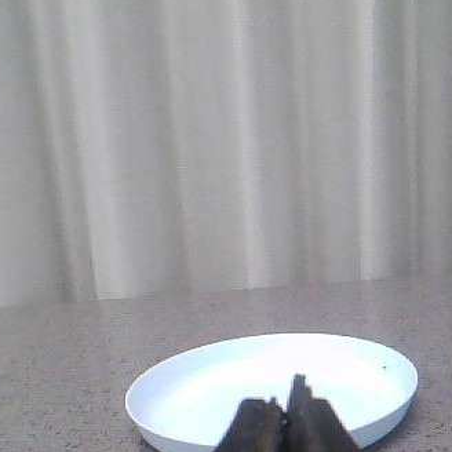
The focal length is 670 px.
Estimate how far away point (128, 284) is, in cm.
77.9
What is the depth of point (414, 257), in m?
0.792
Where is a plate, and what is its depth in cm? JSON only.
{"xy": [261, 387], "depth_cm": 48.1}
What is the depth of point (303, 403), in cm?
11.8
